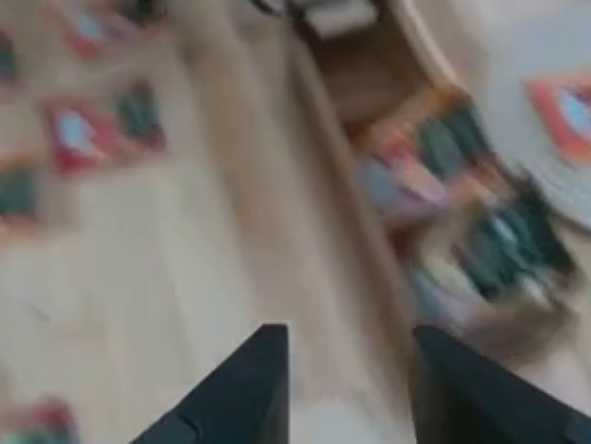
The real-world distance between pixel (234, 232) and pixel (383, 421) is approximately 5.6 inches.
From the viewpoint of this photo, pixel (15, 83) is 19.0 inches away.
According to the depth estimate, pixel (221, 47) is 19.4 inches from the camera.
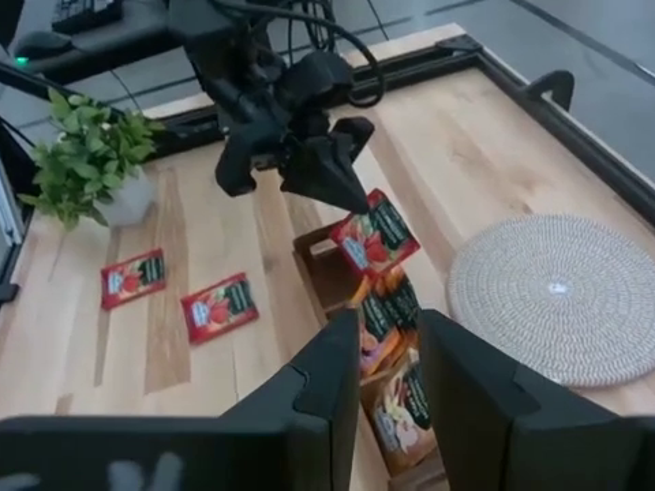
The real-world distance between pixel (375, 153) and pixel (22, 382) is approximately 19.1 inches.
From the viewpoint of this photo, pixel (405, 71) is 28.3 inches away.
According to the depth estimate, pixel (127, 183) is 21.8 inches from the camera.
